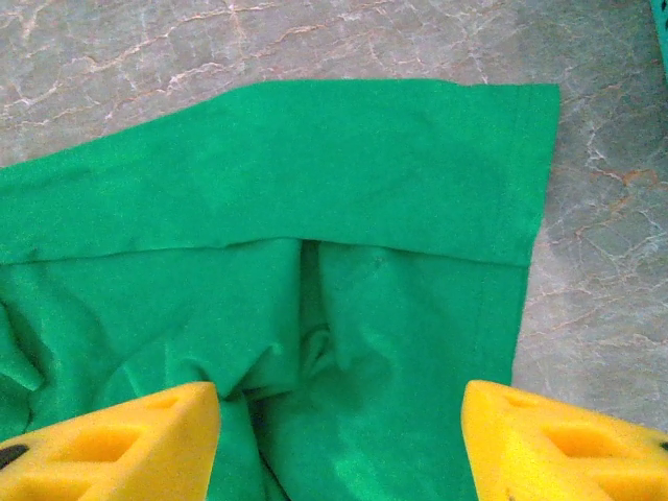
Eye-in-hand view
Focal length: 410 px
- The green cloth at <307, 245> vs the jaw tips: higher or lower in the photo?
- Higher
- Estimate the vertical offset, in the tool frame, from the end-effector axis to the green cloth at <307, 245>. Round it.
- Down: 0.03m
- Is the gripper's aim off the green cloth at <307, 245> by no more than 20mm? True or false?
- False
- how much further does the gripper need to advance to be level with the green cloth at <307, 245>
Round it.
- 0.14m
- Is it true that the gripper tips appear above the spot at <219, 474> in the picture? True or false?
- True
